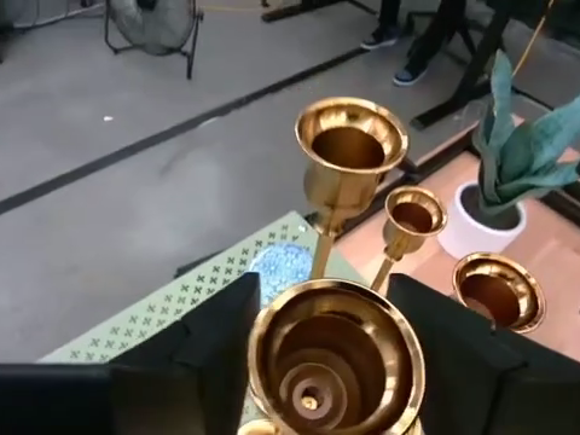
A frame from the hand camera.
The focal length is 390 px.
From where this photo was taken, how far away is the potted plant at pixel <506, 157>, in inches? 18.1
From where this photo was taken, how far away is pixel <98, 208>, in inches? 63.6
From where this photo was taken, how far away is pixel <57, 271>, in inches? 56.1
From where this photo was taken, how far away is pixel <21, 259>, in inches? 56.5
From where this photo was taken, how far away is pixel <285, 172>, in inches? 73.0
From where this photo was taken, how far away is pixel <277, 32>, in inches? 104.2
